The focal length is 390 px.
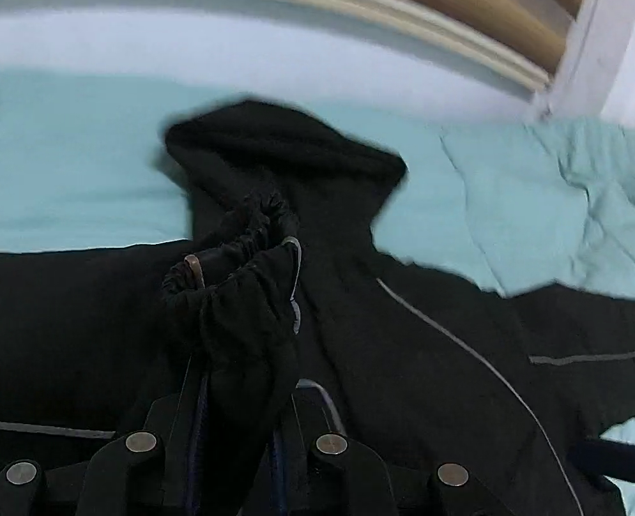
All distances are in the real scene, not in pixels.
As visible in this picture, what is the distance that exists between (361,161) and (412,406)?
298 millimetres

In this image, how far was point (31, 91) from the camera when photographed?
0.427 metres

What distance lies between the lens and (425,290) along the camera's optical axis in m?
0.429

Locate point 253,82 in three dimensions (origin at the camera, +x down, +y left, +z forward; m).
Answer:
(-0.312, 0.103, 0.647)

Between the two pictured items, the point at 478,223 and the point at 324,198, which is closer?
the point at 324,198

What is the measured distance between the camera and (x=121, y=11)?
476 mm

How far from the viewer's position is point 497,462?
0.928 feet

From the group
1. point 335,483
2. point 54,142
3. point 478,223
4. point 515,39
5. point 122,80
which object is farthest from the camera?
point 515,39

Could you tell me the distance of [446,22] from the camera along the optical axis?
661mm

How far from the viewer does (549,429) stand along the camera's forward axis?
1.058 feet

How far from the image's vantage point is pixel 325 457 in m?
0.068

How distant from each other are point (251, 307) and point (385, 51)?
2.444 ft

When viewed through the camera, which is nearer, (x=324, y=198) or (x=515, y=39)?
(x=324, y=198)

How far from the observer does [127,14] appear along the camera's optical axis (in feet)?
1.583

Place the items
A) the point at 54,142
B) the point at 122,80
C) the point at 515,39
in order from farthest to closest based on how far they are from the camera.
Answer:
1. the point at 515,39
2. the point at 122,80
3. the point at 54,142

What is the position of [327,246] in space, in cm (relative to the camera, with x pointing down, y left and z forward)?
(-1.2, -1.1, 42.2)

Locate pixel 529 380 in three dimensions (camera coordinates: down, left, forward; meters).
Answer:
(0.125, -0.230, 0.362)

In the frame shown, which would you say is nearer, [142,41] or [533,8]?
[142,41]

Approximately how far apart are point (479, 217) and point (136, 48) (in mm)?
620

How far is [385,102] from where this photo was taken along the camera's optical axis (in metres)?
0.776

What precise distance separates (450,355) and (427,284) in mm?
97

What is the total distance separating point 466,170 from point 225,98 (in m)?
0.419

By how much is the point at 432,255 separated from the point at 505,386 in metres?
0.215
